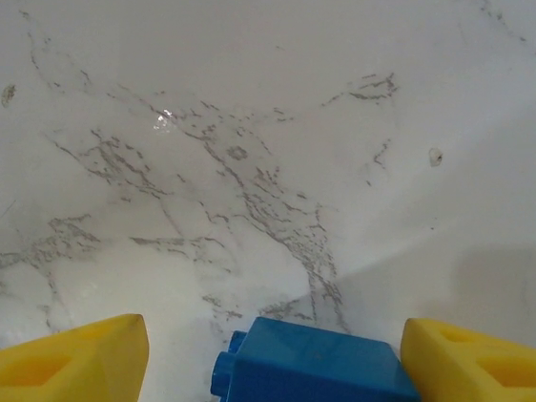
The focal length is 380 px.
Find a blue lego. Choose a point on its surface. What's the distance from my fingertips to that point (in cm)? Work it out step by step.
Where the fingertips would meet: pixel (275, 336), depth ≈ 9.3 cm
Blue lego: pixel (316, 377), depth ≈ 7.5 cm
Forward = object depth - fingertip depth = 7.5 - 9.3 = -1.8 cm
Right of the fingertips ≈ 0.8 cm
Down from the fingertips ≈ 0.1 cm
Straight-line distance = sqrt(forward^2 + right^2 + down^2) = sqrt((-1.8)^2 + 0.8^2 + 0.1^2) = 2.0 cm
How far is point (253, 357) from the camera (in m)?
0.078
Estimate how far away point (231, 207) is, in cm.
11.1
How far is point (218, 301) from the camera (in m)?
0.110
